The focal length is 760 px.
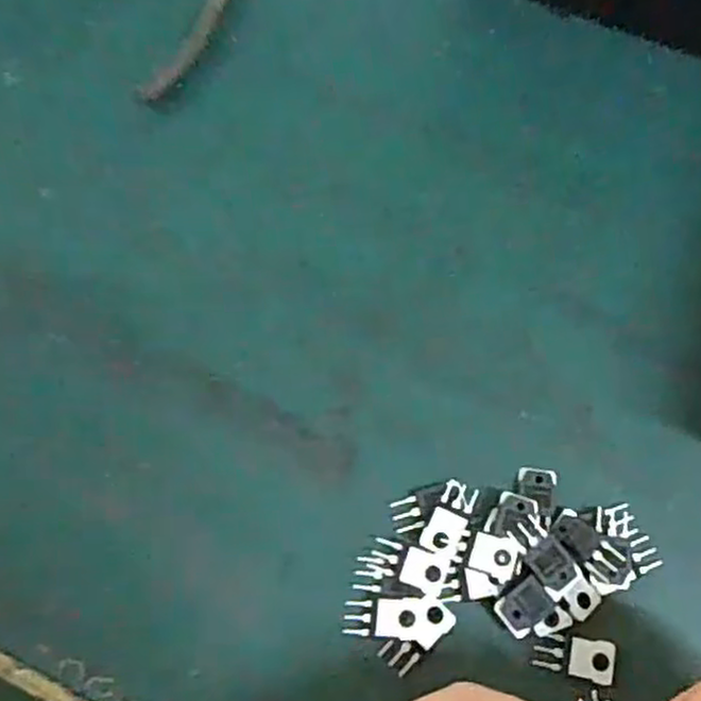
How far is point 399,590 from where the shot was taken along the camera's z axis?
29.8 cm

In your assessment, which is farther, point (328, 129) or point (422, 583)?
point (328, 129)

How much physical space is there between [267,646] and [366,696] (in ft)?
0.142

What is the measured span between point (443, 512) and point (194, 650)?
112 mm

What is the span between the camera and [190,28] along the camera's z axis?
40.0 cm

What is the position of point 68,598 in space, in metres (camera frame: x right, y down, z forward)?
(-0.112, 0.099, 0.309)

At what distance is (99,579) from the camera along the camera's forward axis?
31.2cm

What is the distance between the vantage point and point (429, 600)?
0.975 ft

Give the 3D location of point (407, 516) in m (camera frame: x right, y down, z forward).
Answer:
(0.024, 0.068, 0.312)

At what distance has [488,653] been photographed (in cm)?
29.3

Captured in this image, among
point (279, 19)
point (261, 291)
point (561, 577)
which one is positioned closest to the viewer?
point (561, 577)

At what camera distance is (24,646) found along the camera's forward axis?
0.299 meters

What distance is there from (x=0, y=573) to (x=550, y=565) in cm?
22.0

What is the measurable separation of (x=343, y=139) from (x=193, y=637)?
0.786 feet

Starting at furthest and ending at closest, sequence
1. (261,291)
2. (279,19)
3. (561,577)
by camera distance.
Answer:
(279,19), (261,291), (561,577)

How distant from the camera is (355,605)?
30.0 cm

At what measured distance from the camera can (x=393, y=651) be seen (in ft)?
0.964

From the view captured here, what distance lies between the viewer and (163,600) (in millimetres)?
308

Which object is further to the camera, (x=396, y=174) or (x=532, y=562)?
(x=396, y=174)

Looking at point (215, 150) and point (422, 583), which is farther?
point (215, 150)

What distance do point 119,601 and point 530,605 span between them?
16.2 cm

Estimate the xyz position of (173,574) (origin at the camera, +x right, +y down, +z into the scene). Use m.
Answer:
(-0.071, 0.091, 0.312)

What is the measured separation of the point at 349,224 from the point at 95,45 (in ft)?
0.565
